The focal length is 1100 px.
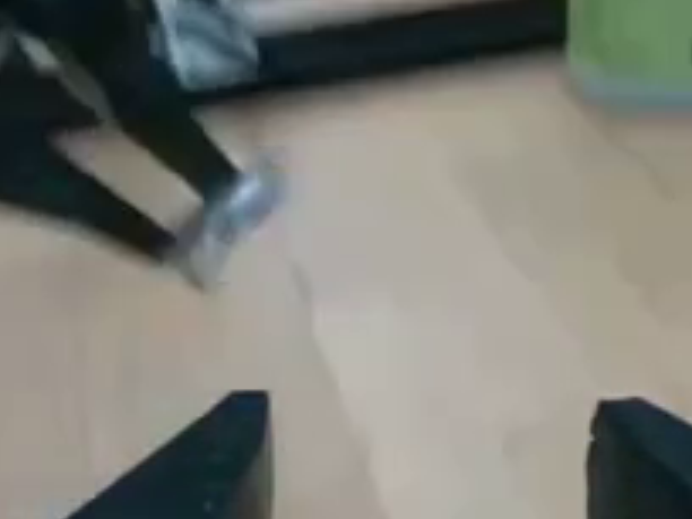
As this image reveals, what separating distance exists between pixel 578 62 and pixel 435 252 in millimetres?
180

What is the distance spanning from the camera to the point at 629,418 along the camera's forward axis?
0.099 m

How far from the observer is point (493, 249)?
486 mm

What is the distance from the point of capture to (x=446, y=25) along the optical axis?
0.672 meters

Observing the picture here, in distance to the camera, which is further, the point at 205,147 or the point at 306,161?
the point at 306,161

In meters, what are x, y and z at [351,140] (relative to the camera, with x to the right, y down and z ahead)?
(0.002, -0.063, 0.585)

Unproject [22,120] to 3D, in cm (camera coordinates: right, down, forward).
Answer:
(-7.6, -3.3, 25.6)

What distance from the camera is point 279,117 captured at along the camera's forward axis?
61.5cm

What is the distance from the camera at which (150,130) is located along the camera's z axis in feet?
0.867

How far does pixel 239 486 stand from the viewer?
0.273 feet

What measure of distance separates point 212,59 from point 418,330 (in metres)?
0.261

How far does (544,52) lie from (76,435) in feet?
1.284

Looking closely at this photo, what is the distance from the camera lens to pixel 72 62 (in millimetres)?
265

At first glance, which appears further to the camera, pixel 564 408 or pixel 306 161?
pixel 306 161

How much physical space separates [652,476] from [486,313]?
1.185 feet

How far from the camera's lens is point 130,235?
26.8 cm

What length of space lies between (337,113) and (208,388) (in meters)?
0.239

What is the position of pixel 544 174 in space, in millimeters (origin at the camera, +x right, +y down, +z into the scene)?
(97, -42, 541)

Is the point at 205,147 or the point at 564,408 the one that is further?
the point at 564,408

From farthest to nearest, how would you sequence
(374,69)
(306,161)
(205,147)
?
(374,69) → (306,161) → (205,147)

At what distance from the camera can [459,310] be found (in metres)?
0.451

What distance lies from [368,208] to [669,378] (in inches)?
6.90

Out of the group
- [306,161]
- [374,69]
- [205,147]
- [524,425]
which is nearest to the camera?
[205,147]
